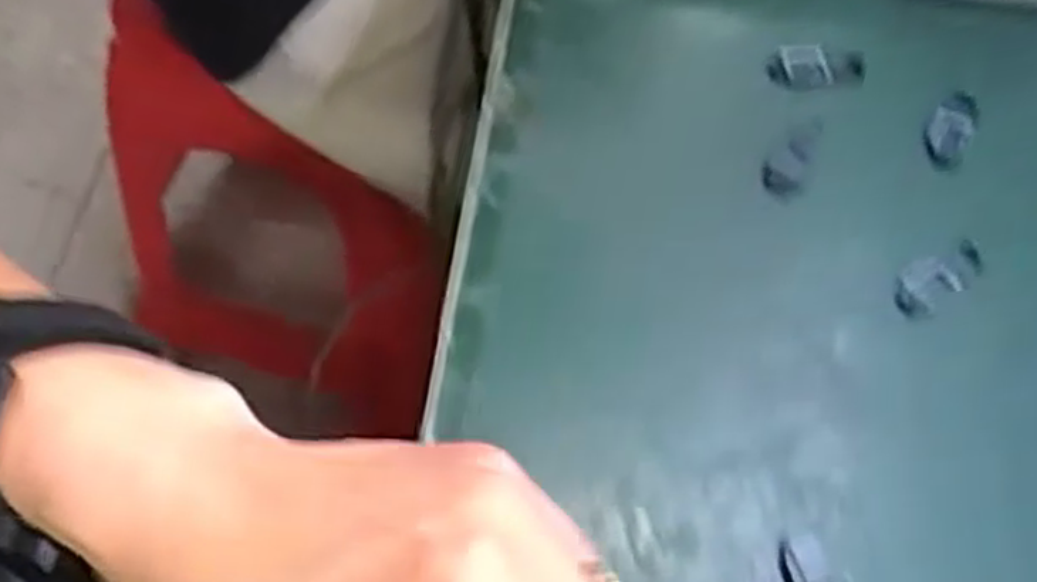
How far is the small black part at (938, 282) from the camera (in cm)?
35.9
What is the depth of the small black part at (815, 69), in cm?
41.5
